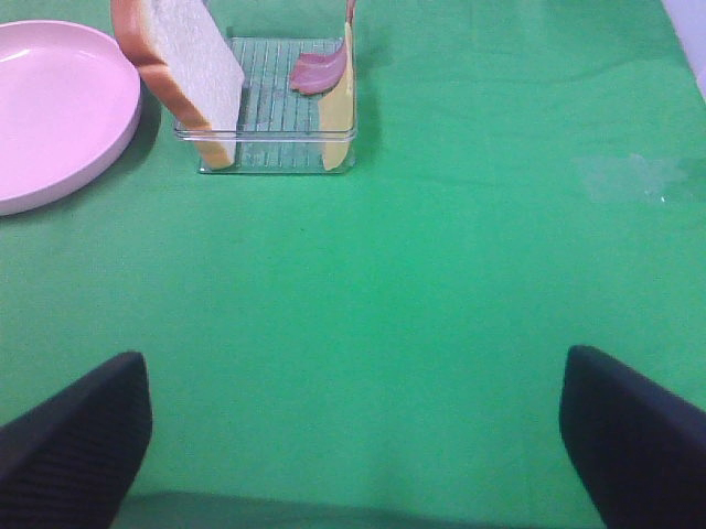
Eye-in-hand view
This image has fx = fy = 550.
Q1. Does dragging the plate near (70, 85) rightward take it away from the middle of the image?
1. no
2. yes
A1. 1.

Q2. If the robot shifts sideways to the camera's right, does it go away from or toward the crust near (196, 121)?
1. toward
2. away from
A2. 2.

